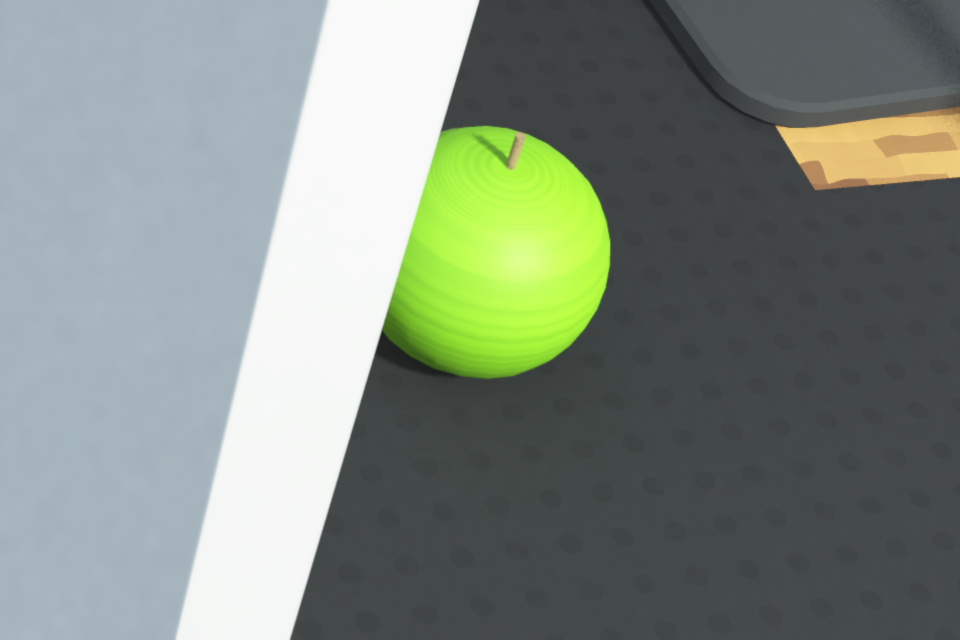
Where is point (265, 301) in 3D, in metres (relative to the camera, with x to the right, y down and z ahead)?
(-0.030, -0.003, 0.328)

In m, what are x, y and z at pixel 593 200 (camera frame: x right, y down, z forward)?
(0.028, -0.030, 0.587)

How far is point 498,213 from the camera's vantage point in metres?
0.567

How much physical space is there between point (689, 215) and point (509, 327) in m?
0.116

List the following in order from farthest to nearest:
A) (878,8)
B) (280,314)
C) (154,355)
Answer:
(878,8), (154,355), (280,314)

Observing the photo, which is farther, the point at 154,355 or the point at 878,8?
the point at 878,8

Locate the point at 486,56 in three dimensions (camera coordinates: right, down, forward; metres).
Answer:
(0.002, -0.078, 0.699)

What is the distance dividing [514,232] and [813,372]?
114mm

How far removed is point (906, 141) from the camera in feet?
2.353

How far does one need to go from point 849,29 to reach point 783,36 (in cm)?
2.4

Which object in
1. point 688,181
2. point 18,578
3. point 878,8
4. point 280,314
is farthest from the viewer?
point 878,8

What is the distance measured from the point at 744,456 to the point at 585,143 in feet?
0.387

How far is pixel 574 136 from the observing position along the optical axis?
0.683 metres

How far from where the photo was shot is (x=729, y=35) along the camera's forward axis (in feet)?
2.351

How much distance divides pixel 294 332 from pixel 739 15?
41.5 centimetres

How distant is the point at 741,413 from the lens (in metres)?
0.620

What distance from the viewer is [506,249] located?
0.565 m

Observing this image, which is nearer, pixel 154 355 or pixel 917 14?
pixel 154 355

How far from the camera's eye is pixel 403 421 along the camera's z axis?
0.590m

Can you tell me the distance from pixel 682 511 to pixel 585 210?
79 millimetres

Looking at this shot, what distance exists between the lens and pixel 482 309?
0.568m

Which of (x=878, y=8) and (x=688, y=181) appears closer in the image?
(x=688, y=181)

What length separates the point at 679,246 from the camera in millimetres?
660
